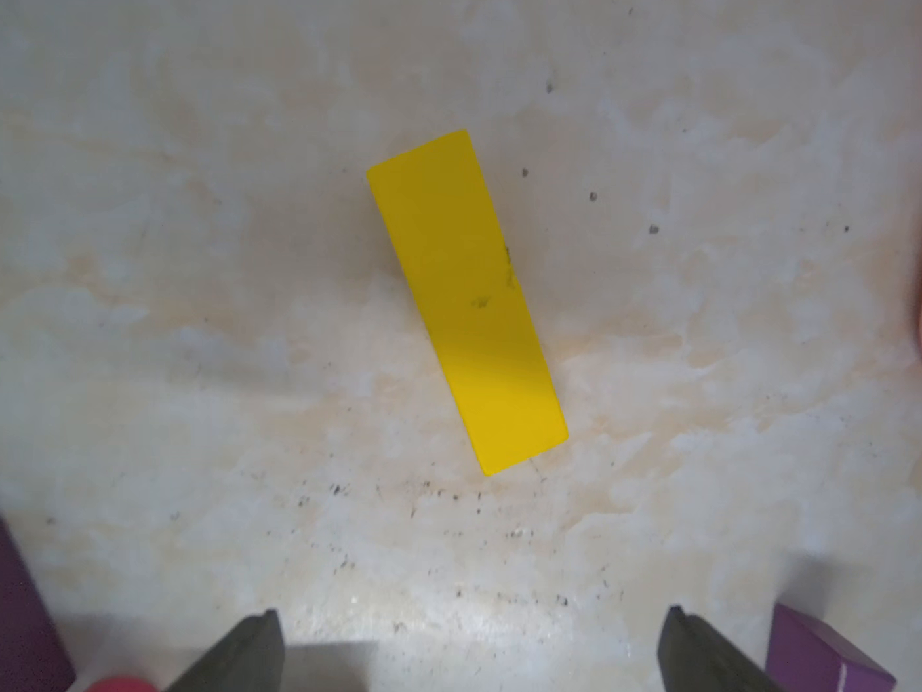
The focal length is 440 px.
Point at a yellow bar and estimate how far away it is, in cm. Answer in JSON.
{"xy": [427, 185], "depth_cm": 11.6}
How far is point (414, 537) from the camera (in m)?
0.149
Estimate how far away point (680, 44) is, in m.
0.131
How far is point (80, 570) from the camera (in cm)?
13.8
